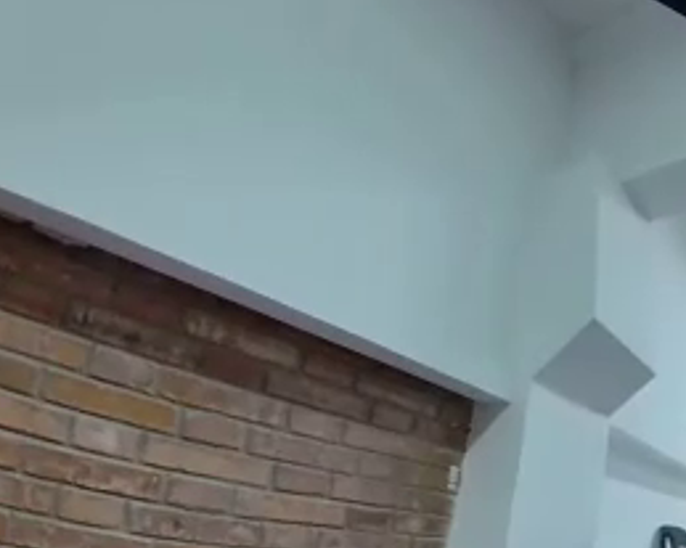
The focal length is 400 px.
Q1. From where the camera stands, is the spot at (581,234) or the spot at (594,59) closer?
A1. spot at (581,234)

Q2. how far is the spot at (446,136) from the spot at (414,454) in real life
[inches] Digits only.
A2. 31

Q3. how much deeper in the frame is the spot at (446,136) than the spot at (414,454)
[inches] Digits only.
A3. 5

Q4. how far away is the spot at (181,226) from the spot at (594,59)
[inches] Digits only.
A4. 65

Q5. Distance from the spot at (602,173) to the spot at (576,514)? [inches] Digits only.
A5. 38

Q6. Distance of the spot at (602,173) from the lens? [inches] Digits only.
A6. 39

